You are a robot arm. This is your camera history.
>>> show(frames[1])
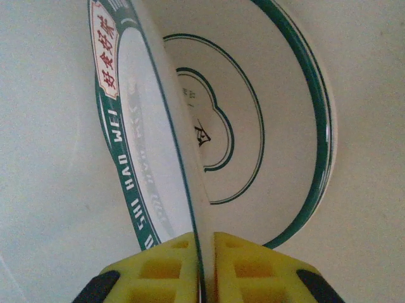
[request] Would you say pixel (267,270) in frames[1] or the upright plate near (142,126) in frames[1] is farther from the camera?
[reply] the upright plate near (142,126) in frames[1]
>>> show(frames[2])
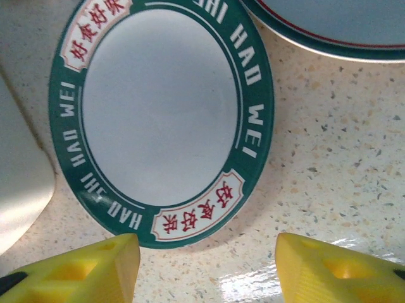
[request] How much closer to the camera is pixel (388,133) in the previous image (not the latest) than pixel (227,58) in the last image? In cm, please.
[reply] 2.6 cm
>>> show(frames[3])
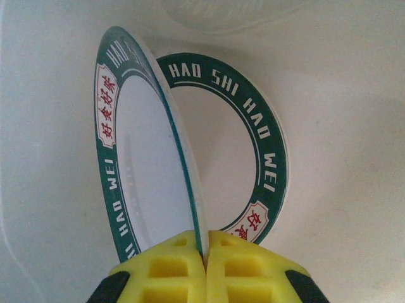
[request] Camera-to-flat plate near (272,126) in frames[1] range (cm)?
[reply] 13.4 cm
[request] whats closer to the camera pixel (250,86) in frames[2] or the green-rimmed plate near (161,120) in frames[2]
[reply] pixel (250,86) in frames[2]
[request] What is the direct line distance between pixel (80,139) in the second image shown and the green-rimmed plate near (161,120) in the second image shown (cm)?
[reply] 7.9 cm
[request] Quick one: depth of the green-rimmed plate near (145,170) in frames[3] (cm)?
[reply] 17.0 cm
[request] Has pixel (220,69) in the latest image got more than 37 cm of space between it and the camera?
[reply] nope
